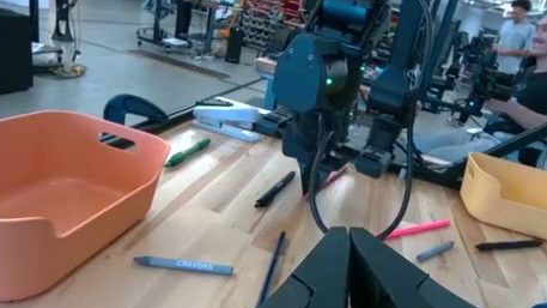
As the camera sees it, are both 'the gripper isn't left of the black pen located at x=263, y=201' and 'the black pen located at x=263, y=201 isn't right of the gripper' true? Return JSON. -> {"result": "yes"}
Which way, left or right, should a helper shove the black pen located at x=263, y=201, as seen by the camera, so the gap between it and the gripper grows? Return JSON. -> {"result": "left"}
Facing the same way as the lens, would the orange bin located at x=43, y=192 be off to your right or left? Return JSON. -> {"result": "left"}
